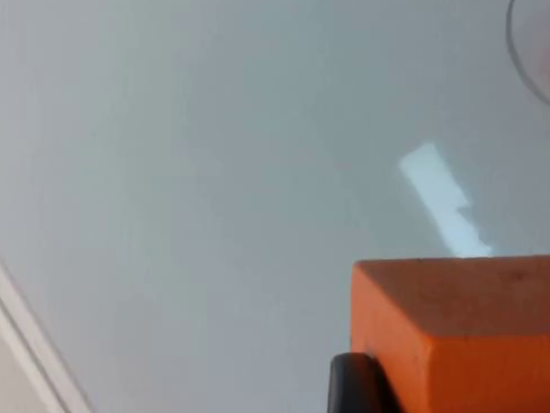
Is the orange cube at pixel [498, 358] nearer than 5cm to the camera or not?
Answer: Nope
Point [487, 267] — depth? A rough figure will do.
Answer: 13cm, roughly.
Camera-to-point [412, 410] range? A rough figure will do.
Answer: Its depth is about 10cm.
